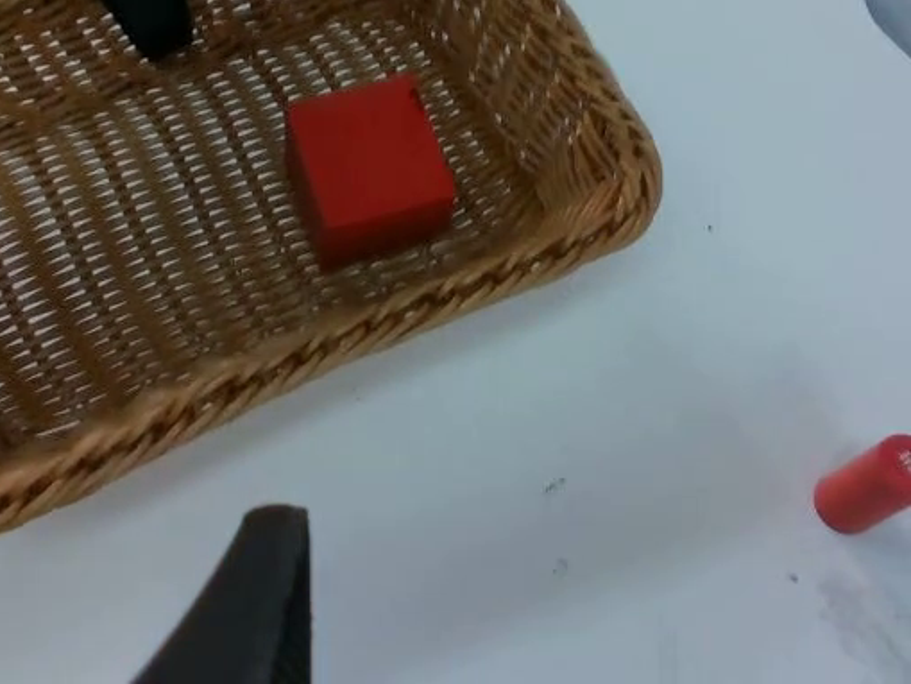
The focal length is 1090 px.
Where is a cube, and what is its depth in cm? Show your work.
Pixel: (369, 169)
Edges: (349, 89), (393, 251)
Span in pixels = sqrt((393 - 349)^2 + (251 - 89)^2) = 168 px
Physical span: about 8.1 cm
Distance = focal length * physical span / span in pixels = 1090 * 8.1 / 168 = 52.6 cm
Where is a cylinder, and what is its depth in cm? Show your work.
Pixel: (867, 484)
Edges: (855, 458), (887, 518)
Span in pixels = sqrt((887 - 855)^2 + (518 - 458)^2) = 68 px
Physical span: about 2.9 cm
Distance = focal length * physical span / span in pixels = 1090 * 2.9 / 68 = 46.5 cm
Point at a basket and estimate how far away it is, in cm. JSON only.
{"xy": [607, 201], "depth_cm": 46.5}
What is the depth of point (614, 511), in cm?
50.7
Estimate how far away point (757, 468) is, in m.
0.525
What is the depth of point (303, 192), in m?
0.529
